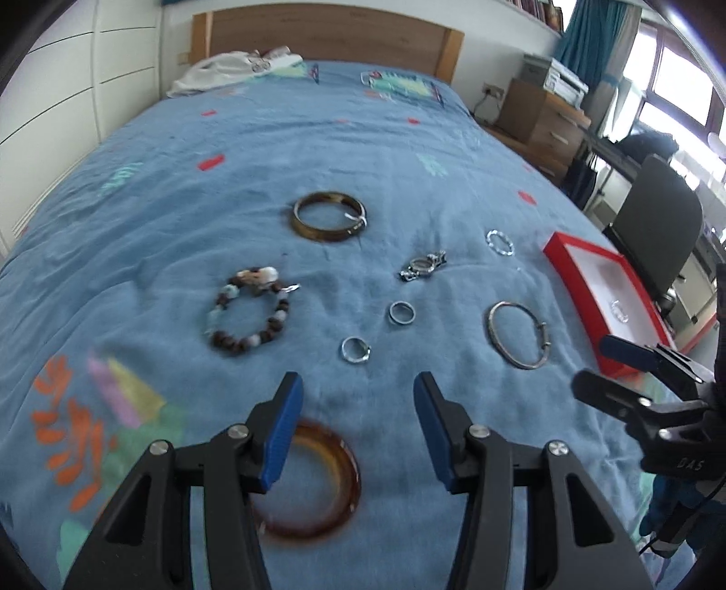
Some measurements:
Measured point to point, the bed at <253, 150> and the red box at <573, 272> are 465 mm apart.
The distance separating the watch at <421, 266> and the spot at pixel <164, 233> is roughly 253 mm.
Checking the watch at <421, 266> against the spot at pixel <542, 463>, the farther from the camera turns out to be the watch at <421, 266>.
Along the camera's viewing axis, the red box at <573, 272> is 264 mm out.
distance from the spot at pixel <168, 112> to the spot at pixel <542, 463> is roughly 1019 mm
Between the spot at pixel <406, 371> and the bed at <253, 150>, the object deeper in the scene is the bed at <253, 150>.
